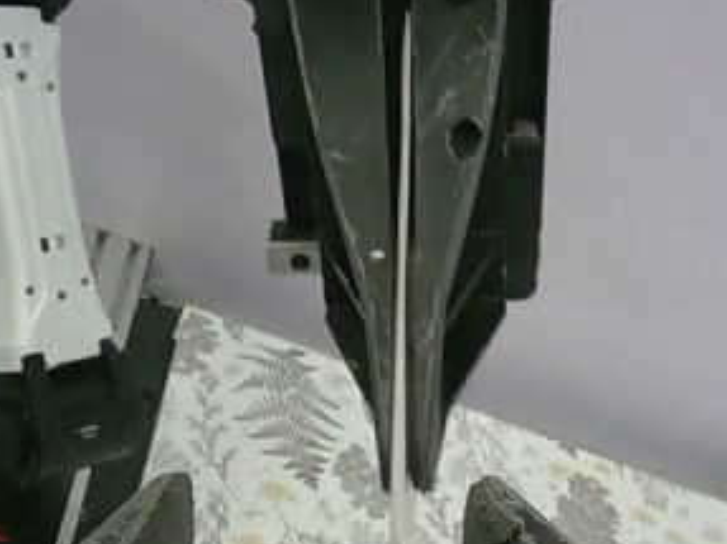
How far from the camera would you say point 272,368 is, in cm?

Estimated at 85.7 centimetres.

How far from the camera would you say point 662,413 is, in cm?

Estimated at 102.4 centimetres.

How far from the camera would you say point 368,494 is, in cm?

Estimated at 79.4 centimetres.

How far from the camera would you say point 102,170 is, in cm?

Estimated at 85.9 centimetres.

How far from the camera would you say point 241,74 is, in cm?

Estimated at 80.0 centimetres.

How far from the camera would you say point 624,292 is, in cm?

Estimated at 93.0 centimetres.

